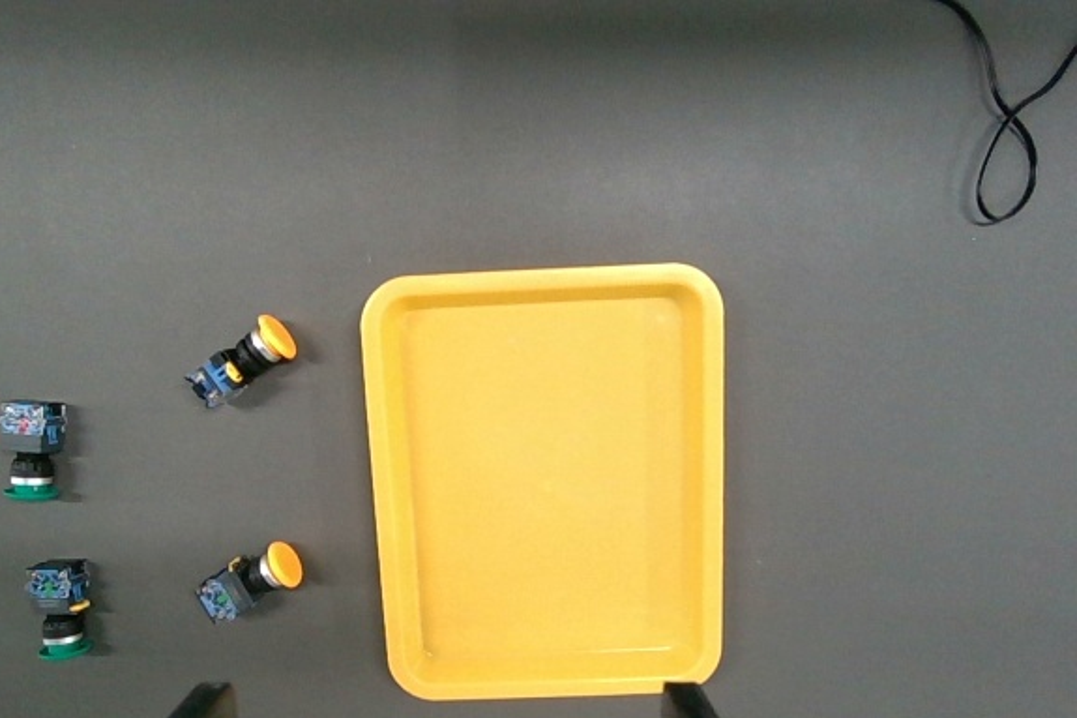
Would you need to subtract from the yellow buttons at (250,360)'s x-coordinate to reach the centre's x?
Answer: no
Suppose a sheet of paper hides the photo's left half. Would most of the yellow buttons at (250,360) be hidden?
Answer: yes
